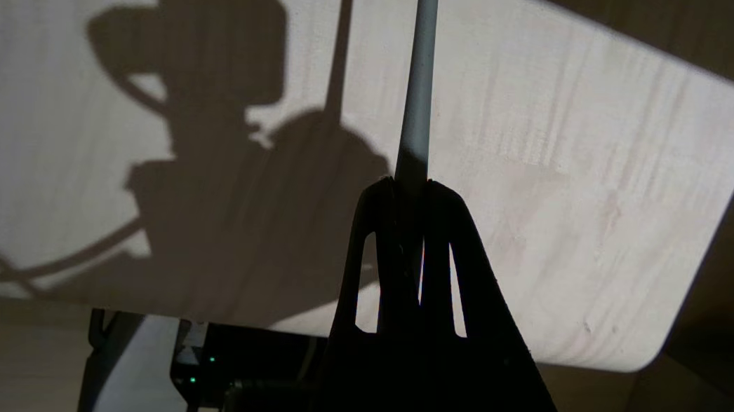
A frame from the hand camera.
**Question:** When you look at this photo, can you tell me which of the two, the point at (x=81, y=100) or the point at (x=299, y=243), is positioned farther away from the camera that took it?
**Answer:** the point at (x=299, y=243)

**Question:** Along the viewing direction, how far away is the point at (x=44, y=183) (millimetres)?
**Answer:** 186 mm

**Question:** Of the point at (x=229, y=15) and the point at (x=610, y=39), which is a longer way from the camera?
**Answer:** the point at (x=610, y=39)

**Question:** What is the Euclidean distance between the point at (x=81, y=100) and the point at (x=610, y=39) (millimetres)?
**Answer:** 248 mm

**Question:** What's the camera's distance to the point at (x=234, y=151) (millimetres)?
**Answer:** 200 mm

**Question:** Work out how far the point at (x=645, y=80) is from the camera's viewpoint. In millimetres, please.
**Answer:** 249 mm

